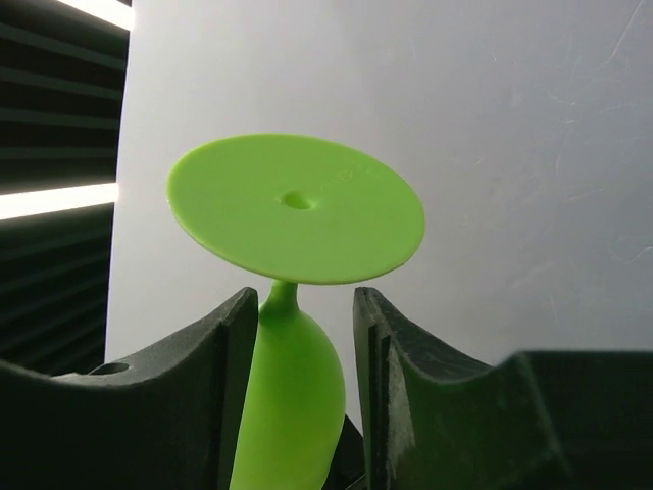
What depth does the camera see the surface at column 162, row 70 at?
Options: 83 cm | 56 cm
56 cm
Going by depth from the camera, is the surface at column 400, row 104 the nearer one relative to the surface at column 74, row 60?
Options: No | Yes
Yes
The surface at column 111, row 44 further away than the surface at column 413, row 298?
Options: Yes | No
Yes
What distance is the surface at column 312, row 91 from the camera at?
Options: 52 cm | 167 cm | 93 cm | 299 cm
52 cm
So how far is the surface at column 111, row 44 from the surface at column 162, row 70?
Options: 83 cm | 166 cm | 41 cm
166 cm
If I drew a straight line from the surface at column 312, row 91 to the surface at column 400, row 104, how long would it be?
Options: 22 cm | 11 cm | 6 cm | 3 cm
11 cm
